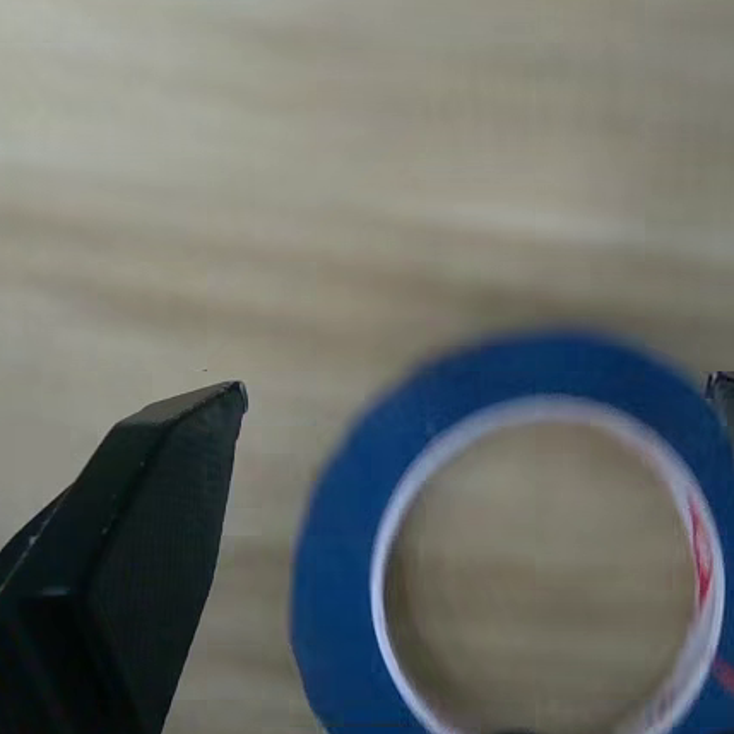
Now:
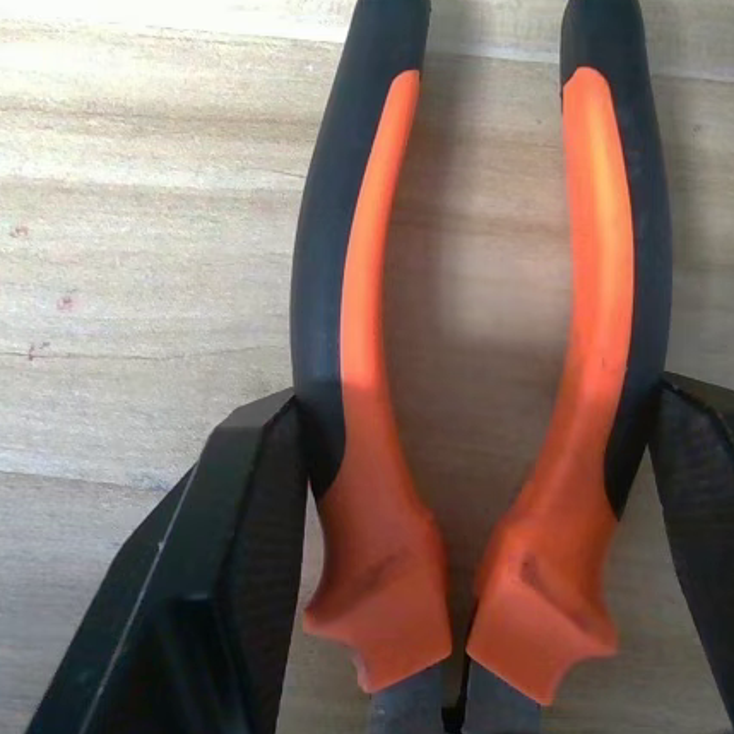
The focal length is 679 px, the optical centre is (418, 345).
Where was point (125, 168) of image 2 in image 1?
out of view
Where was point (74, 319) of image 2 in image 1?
out of view
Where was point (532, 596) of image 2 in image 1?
out of view
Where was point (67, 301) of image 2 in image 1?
out of view
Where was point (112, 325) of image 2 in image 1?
out of view
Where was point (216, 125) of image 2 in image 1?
out of view
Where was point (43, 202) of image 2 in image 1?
out of view
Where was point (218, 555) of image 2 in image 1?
on the gripper
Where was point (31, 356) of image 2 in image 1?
out of view
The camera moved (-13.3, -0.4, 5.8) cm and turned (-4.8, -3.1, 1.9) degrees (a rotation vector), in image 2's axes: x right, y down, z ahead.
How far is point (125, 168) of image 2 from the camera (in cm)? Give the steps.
In image 1: out of view, so can't triangulate
Depth: about 11.7 cm
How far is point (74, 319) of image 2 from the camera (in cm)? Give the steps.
In image 1: out of view, so can't triangulate
Depth: about 11.2 cm
